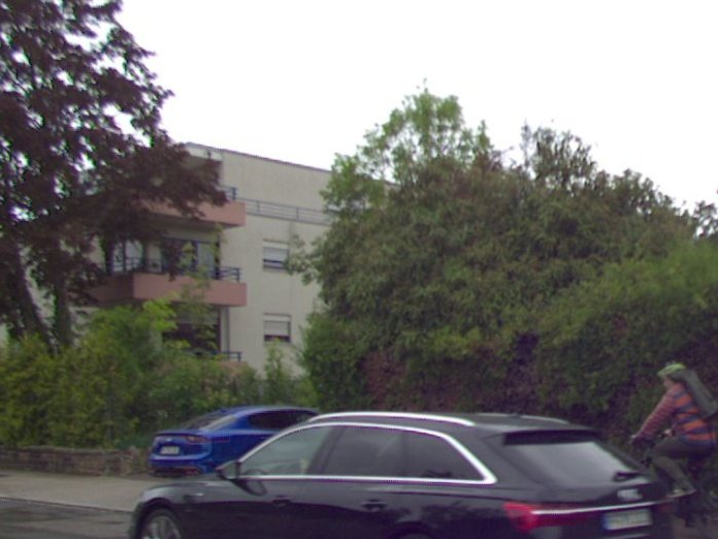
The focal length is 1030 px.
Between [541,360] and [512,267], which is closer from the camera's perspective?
[541,360]

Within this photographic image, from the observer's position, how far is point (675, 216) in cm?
1556

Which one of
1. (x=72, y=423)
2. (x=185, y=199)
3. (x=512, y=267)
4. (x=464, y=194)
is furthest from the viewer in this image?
(x=185, y=199)

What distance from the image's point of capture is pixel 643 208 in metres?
15.6

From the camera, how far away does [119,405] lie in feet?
84.5

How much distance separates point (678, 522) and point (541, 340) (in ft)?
25.4

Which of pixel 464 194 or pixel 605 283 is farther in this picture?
pixel 464 194

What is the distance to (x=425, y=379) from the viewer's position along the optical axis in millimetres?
14803

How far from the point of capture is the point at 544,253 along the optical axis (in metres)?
14.6

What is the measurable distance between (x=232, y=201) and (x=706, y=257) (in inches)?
1108

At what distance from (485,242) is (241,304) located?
2402 centimetres

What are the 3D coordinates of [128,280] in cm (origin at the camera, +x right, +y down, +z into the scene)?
(-733, 45, 3586)

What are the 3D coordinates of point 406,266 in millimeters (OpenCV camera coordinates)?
(729, -43, 15180)

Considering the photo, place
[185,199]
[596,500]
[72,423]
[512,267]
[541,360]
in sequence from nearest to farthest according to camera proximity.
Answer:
[596,500] → [541,360] → [512,267] → [72,423] → [185,199]

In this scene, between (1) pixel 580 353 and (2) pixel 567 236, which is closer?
(1) pixel 580 353

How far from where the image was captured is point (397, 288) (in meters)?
15.7

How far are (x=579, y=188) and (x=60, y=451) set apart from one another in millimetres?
14630

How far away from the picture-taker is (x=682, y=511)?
17.8 ft

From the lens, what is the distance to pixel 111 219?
1290 inches

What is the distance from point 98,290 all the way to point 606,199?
83.8 ft

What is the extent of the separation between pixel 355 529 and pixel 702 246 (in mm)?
9661

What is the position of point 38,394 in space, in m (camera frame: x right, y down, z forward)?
(-7.29, 2.91, 25.50)

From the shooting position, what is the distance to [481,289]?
46.8 ft
